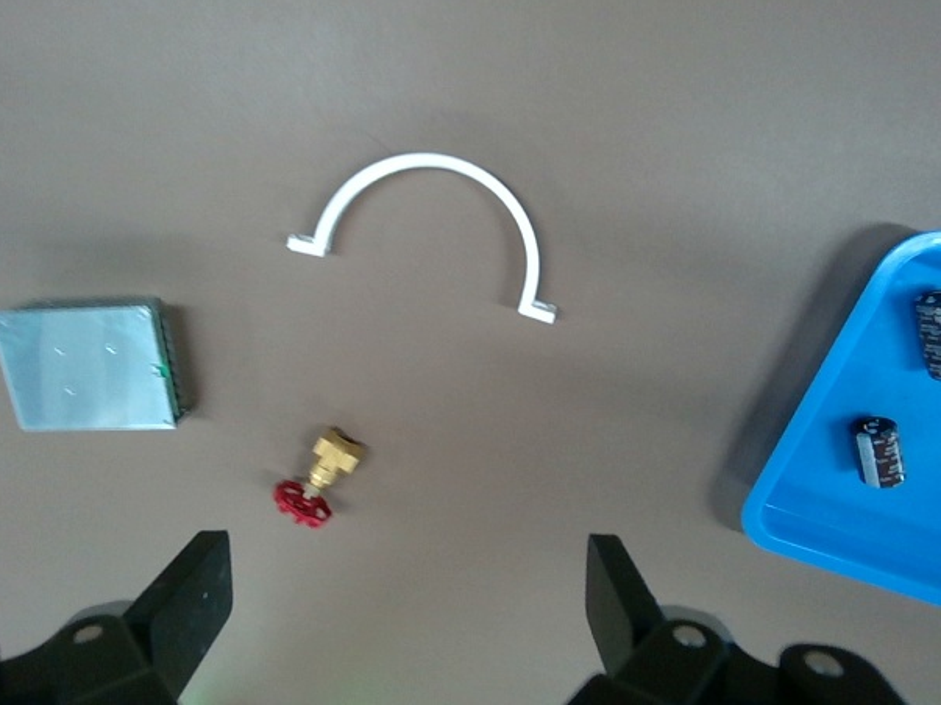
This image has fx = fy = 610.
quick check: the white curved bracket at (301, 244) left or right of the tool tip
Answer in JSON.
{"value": "left"}
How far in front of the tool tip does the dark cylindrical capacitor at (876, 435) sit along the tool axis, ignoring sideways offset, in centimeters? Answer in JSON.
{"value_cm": 27}
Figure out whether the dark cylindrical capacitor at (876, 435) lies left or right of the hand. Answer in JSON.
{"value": "right"}
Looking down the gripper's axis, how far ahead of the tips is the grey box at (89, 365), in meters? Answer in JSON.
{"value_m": 0.29}
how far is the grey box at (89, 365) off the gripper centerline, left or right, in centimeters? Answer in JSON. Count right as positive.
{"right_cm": -26}
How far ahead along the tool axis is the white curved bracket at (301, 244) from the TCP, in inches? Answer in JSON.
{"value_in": 11}
